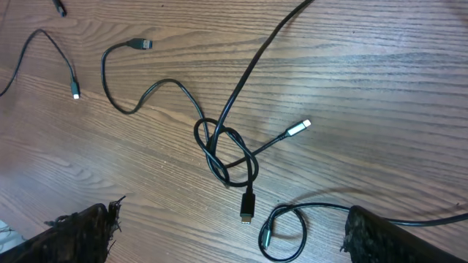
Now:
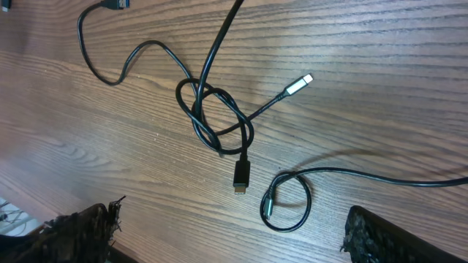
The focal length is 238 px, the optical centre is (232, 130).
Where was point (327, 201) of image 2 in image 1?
[321, 235]
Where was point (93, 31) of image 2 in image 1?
[116, 65]
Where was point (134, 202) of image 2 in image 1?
[134, 227]
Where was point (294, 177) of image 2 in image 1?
[291, 210]
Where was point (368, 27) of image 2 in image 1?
[358, 84]
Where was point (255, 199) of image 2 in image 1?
[254, 230]
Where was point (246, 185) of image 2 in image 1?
[252, 216]
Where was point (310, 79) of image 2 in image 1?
[308, 123]
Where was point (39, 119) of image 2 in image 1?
[49, 139]
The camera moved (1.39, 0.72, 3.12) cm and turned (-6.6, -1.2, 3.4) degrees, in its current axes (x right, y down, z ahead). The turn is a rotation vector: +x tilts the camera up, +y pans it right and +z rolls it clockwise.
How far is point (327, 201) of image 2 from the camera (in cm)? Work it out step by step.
Same point in image 1: (321, 235)
Lens distortion: small
With the camera's turn undone = (321, 235) rotated by (6.6, 1.2, -3.4) degrees = (328, 199)
Shift in y = 199 - 201 = -2 px, too small to triangulate
Estimated depth ~ 26.9 cm
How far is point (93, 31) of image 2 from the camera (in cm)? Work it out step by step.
Same point in image 1: (116, 65)
Lens distortion: small
With the camera's turn undone = (116, 65) rotated by (6.6, 1.2, -3.4) degrees = (113, 42)
Shift in x = 113 - 93 = 20 px
Pixels from centre = 113 - 232 = -119 px
Depth = (focal length * move right - pixels from centre * move ahead) / shift = (238 * 1.39 - (-119) * 3.12) / 20 = (330.82 - (-371.28)) / 20 = 702.1 / 20 = 35.1 cm
